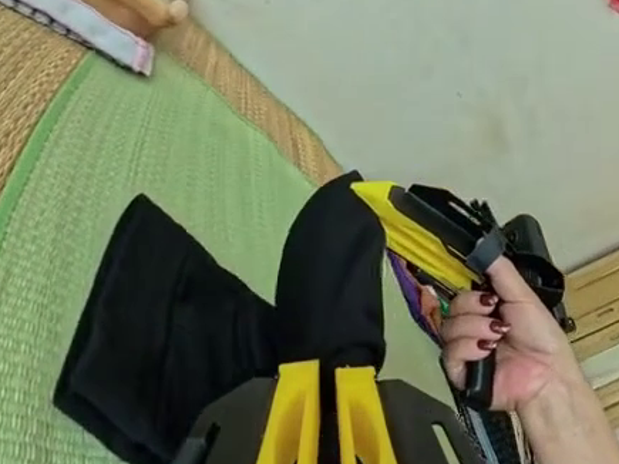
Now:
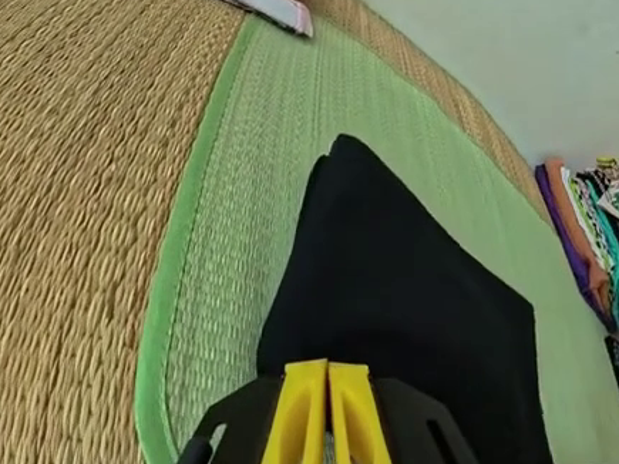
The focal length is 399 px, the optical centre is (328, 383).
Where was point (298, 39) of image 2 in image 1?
[134, 77]
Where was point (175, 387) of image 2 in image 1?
out of view
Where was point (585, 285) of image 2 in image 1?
[417, 311]
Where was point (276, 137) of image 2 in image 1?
[88, 179]
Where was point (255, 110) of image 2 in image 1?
[71, 152]
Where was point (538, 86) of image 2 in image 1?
[378, 125]
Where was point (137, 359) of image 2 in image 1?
out of view
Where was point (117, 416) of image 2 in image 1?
out of view
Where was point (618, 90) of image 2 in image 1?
[455, 129]
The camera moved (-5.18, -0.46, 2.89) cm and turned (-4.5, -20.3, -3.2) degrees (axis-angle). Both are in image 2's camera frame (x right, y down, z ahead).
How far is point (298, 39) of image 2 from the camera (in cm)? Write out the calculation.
In image 1: (134, 77)
Lens distortion: too large to triangulate
Depth ≈ 44.0 cm
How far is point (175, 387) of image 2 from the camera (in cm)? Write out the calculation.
In image 1: out of view, so can't triangulate
Depth ≈ 20.5 cm
